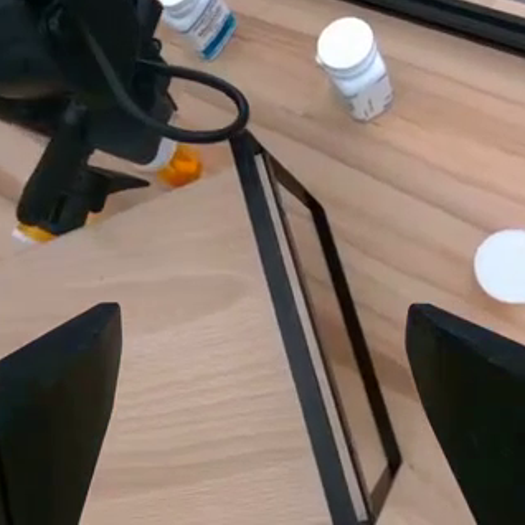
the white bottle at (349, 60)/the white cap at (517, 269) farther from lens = the white bottle
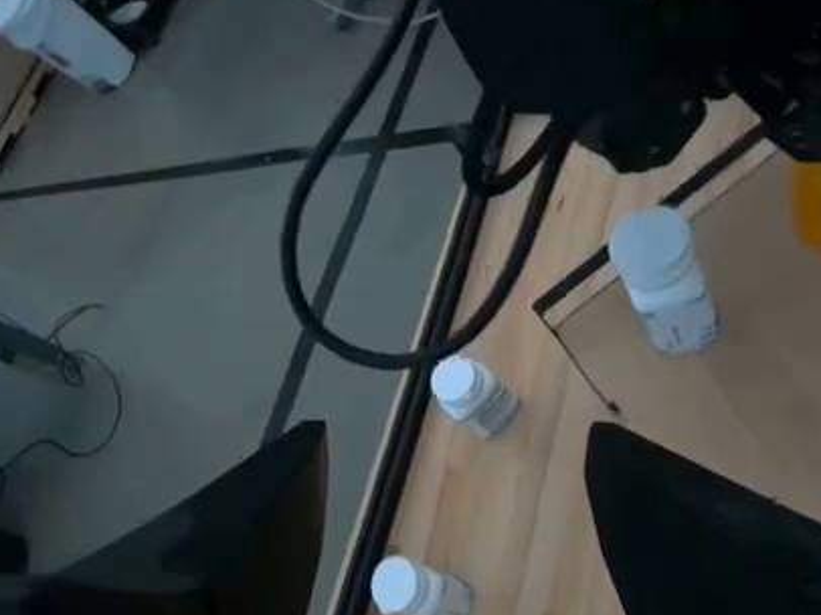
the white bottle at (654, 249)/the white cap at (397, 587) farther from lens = the white cap
